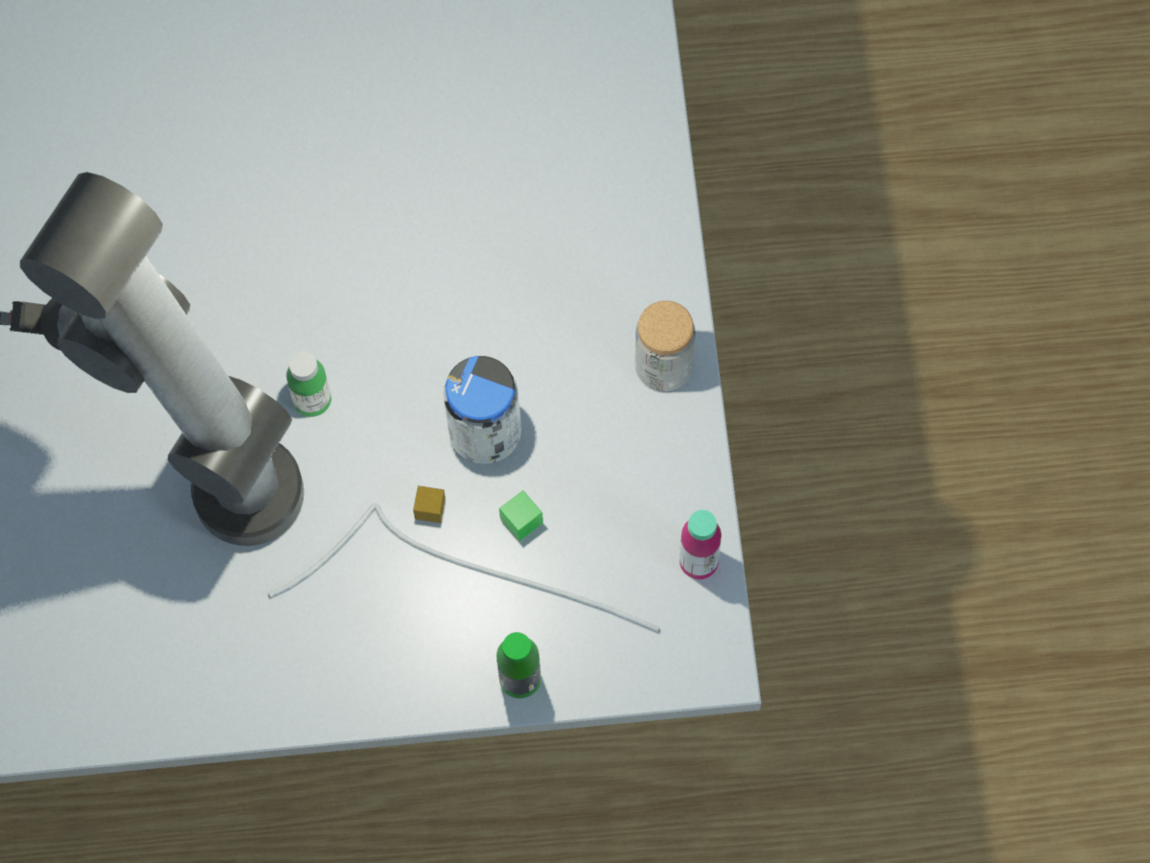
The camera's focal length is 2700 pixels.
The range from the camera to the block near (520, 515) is 2.97 m.
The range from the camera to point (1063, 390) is 3.95 m.
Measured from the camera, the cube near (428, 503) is 2.98 m away.
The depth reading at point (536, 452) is 3.04 m.
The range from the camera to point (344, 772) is 3.75 m.
